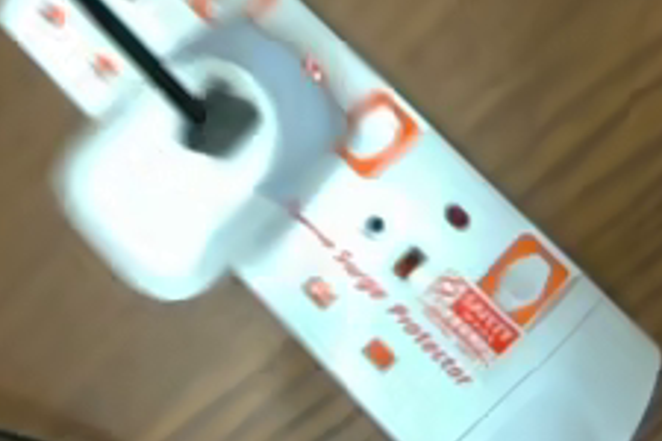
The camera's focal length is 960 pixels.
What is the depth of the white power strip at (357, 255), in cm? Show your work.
Real size ≈ 6.5 cm
Edges: (285, 325), (461, 156)
Size in pixels = √((461 − 285)² + (325 − 156)²) = 244 px
Depth = focal length × real size / size in pixels = 960 × 6.5 / 244 = 25.6 cm
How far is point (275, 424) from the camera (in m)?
0.281
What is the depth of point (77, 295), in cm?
29.6
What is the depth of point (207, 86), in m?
0.231
